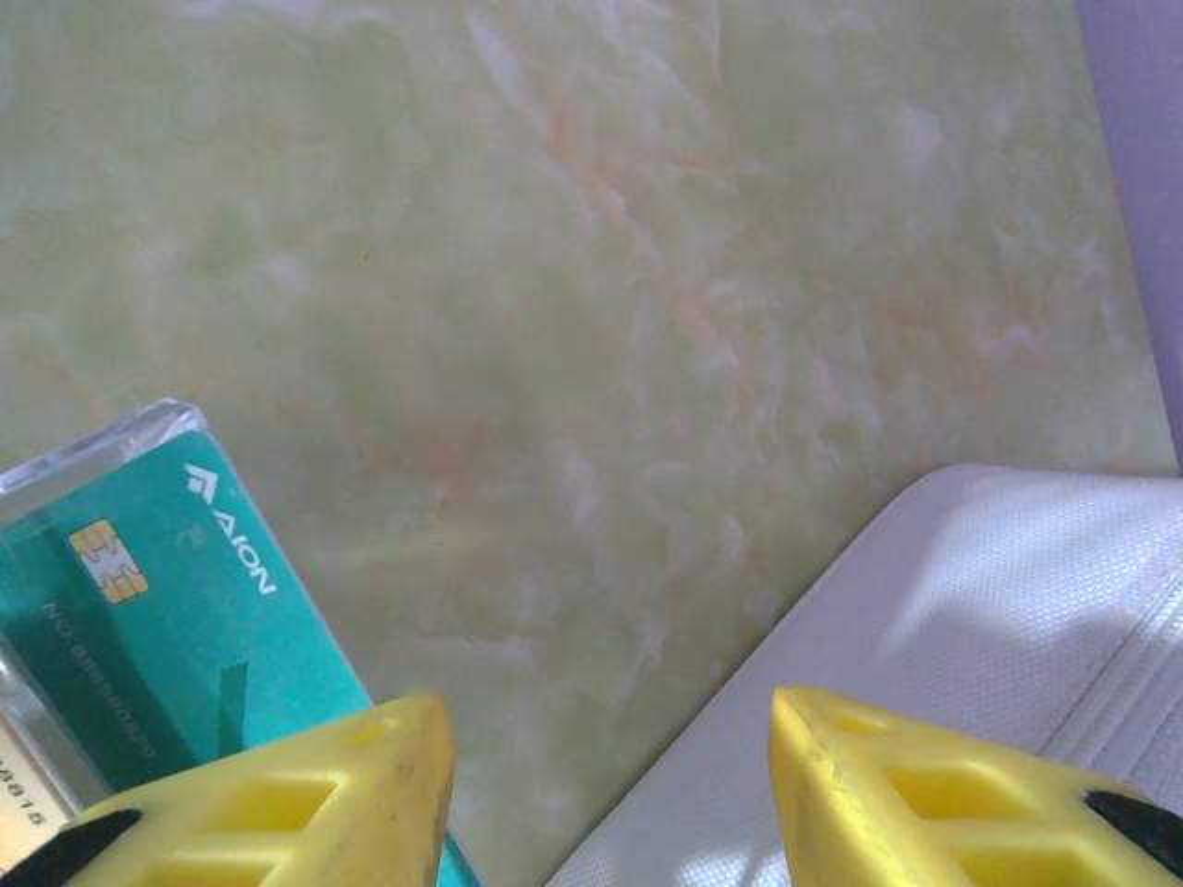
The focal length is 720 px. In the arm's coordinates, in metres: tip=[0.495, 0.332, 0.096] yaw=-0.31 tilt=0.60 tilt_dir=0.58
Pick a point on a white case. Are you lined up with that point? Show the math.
White case: at (980, 610)
Where the gripper would land, going straight down: (472, 615)
Offset right in the picture ≈ 0.100 m
Offset up in the picture ≈ 0.000 m
Picture right, in the arm's axes = (cos(yaw), sin(yaw)) = (cos(-0.31), sin(-0.31)) = (0.952, -0.305)
Picture up, in the arm's axes = (-sin(yaw), cos(yaw)) = (0.305, 0.952)
Move = offset right · picture right + offset up · picture up = 0.100 · (0.952, -0.305) + 0.000 · (0.305, 0.952) = (0.095, -0.030) m
New position = tip + move = (0.495, 0.332) + (0.095, -0.030) = (0.590, 0.302) m
Length of the move = √(0.095² + (-0.030)²) = 0.100 m
Lined up (within 0.02 m)? 0.100 ≥ 0.02, so no
